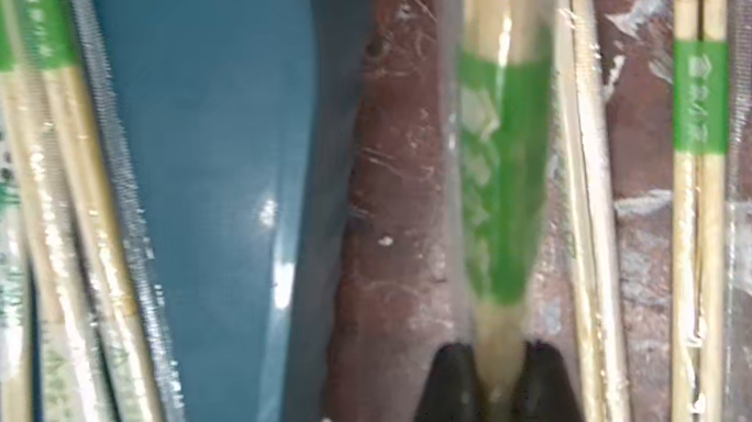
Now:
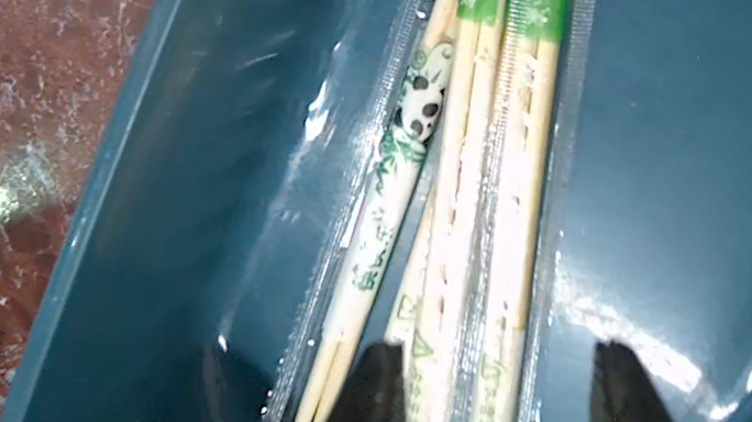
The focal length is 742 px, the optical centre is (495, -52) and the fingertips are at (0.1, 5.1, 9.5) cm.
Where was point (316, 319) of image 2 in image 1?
out of view
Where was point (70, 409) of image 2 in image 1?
out of view
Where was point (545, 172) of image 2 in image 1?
[108, 176]
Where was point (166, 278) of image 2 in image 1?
out of view
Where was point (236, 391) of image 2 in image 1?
out of view
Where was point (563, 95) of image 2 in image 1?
[99, 107]
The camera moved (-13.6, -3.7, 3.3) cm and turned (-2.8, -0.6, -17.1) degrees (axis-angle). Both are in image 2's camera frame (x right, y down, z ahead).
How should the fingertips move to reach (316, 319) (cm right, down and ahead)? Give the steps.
Match in image 1: out of view, so can't triangulate
Depth ≈ 21.0 cm
Right of the camera ≈ -5.1 cm
Down from the camera ≈ 9.8 cm
Offset = (right, down, depth) − fingertips = (-5.1, 9.8, 21.0) − (0.1, 5.1, 9.5) = (-5.2, 4.7, 11.5) cm
Would the fingertips close on that exact spot? no
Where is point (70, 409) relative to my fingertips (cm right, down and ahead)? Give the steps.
Match in image 1: out of view, so can't triangulate
Depth ≈ 17.2 cm
Right of the camera ≈ -9.9 cm
Down from the camera ≈ 10.0 cm
Offset = (right, down, depth) − fingertips = (-9.9, 10.0, 17.2) − (0.1, 5.1, 9.5) = (-10.0, 4.9, 7.7) cm
Would the fingertips close on that exact spot? no
